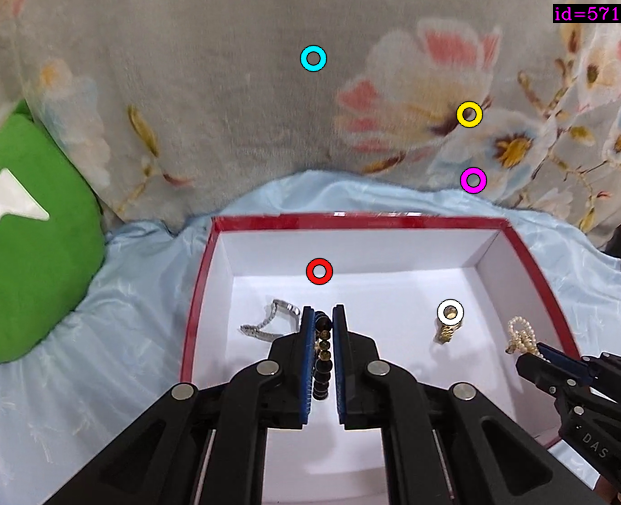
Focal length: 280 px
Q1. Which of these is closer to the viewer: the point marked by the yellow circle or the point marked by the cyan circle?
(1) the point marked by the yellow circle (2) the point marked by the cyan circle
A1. 2

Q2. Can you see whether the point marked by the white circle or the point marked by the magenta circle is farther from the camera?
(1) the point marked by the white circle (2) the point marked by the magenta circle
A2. 2

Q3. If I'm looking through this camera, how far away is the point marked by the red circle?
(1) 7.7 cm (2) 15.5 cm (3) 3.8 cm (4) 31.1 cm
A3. 4

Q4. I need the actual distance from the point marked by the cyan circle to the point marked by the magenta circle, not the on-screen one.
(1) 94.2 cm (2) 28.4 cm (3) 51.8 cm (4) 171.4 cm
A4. 2

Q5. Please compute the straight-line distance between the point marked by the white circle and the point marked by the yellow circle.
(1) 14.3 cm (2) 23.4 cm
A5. 2

